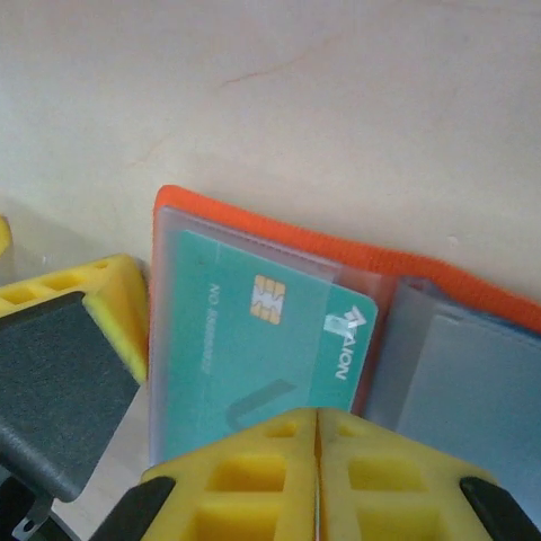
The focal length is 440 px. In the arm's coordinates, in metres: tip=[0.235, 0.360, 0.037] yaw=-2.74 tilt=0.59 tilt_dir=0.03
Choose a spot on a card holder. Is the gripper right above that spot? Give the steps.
Card holder: at (290, 242)
Going straight down, the gripper lands at: (349, 397)
Offset right in the picture ≈ -0.020 m
Offset up in the picture ≈ 0.035 m
Picture right, in the arm's axes = (cos(yaw), sin(yaw)) = (cos(-2.74), sin(-2.74)) = (-0.920, -0.391)
Picture up, in the arm's axes = (-sin(yaw), cos(yaw)) = (0.391, -0.920)
Move = offset right * picture right + offset up * picture up = -0.020 * (-0.920, -0.391) + 0.035 * (0.391, -0.920) = (0.032, -0.024) m
Target = tip + move = (0.235, 0.360) + (0.032, -0.024) = (0.267, 0.336) m
Length of the move = sqrt(0.032^2 + (-0.024)^2) = 0.040 m
Lined up (within 0.02 m)? 0.040 >= 0.02, so no
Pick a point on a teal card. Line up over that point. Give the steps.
Teal card: at (256, 338)
Going straight down, the gripper lands at: (349, 397)
Offset right in the picture ≈ -0.025 m
Offset up in the picture ≈ 0.011 m
Picture right, in the arm's axes = (cos(yaw), sin(yaw)) = (cos(-2.74), sin(-2.74)) = (-0.920, -0.391)
Picture up, in the arm's axes = (-sin(yaw), cos(yaw)) = (0.391, -0.920)
Move = offset right * picture right + offset up * picture up = -0.025 * (-0.920, -0.391) + 0.011 * (0.391, -0.920) = (0.027, 0.000) m
Target = tip + move = (0.235, 0.360) + (0.027, 0.000) = (0.262, 0.360) m
Length of the move = sqrt(0.027^2 + 0.000^2) = 0.027 m
Lined up to begin with (within 0.02 m)? 0.027 >= 0.02, so no
